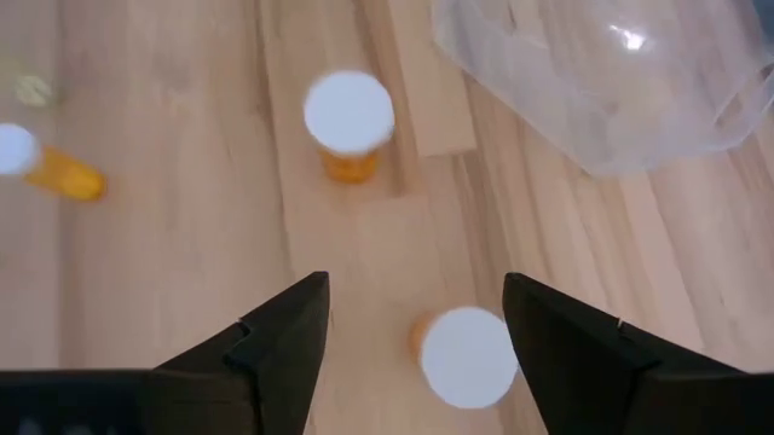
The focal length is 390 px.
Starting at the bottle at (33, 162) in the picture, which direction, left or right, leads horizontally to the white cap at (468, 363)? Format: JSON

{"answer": "right"}

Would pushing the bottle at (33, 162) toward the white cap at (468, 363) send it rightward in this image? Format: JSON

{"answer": "yes"}

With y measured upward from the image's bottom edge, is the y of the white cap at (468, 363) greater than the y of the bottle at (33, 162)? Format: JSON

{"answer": "no"}

